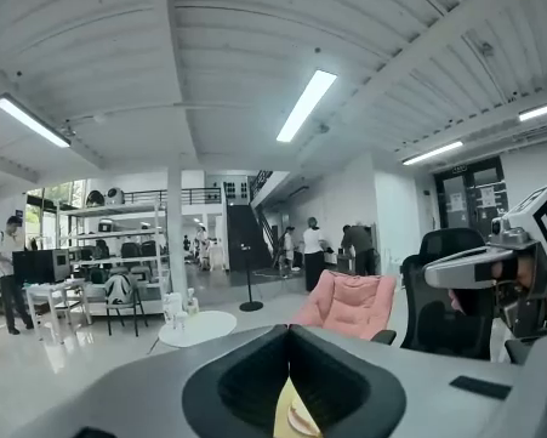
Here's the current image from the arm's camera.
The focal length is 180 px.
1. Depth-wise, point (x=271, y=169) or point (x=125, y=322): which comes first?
point (x=125, y=322)
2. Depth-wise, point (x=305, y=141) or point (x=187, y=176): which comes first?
point (x=305, y=141)
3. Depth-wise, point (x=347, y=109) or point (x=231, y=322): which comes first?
point (x=231, y=322)
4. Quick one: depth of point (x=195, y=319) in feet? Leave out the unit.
3.6
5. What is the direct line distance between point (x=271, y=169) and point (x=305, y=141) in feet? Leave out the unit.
3.0
